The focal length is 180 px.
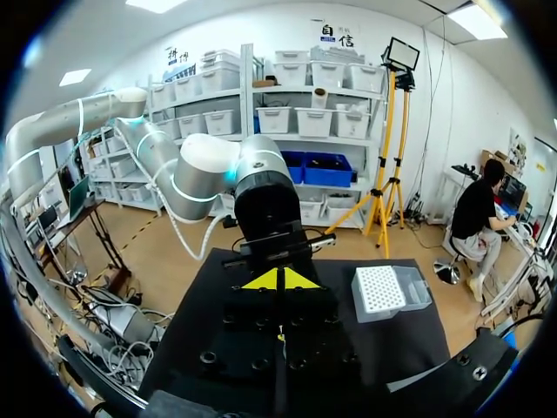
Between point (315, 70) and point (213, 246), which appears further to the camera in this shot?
point (213, 246)

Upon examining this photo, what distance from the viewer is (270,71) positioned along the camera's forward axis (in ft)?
5.309

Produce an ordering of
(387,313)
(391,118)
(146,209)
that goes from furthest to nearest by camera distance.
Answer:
1. (146,209)
2. (391,118)
3. (387,313)

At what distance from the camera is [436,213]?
195.4cm

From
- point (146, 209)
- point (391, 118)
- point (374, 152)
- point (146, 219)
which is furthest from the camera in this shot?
point (146, 209)

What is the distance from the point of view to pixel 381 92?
1162 mm

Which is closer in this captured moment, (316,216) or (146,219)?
(316,216)

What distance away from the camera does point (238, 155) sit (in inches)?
12.63

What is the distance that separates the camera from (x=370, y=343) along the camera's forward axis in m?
0.279

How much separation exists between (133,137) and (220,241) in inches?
59.66

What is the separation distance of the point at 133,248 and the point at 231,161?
2073 millimetres

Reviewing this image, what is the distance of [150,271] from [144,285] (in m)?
0.172

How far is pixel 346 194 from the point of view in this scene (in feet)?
6.508

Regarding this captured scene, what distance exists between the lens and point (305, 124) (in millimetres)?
1321

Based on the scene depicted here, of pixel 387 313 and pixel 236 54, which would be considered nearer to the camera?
pixel 387 313

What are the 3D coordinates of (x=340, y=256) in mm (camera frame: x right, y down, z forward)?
(531, 479, 1560)

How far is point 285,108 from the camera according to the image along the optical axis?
135.5cm

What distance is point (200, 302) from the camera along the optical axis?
0.384 m

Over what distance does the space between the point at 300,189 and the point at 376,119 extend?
110.4 cm

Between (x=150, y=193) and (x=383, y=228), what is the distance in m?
3.095

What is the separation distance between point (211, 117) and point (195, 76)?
0.487 meters

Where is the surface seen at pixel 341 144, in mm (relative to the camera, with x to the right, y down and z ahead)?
(667, -665, 1911)

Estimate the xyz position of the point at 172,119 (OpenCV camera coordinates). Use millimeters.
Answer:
(-1125, -862, 1506)
